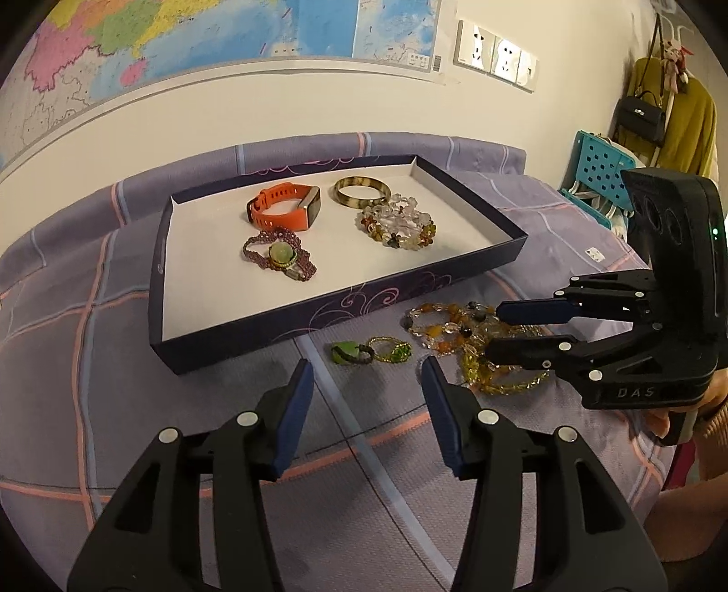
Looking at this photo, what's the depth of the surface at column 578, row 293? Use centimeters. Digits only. 15.0
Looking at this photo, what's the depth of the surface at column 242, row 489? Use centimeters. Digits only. 4.8
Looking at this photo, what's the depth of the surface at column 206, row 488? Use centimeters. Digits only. 9.3
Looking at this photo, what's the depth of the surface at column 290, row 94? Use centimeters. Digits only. 27.4
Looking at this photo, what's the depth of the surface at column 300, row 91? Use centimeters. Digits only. 27.7
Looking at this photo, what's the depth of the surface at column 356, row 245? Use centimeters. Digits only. 22.7
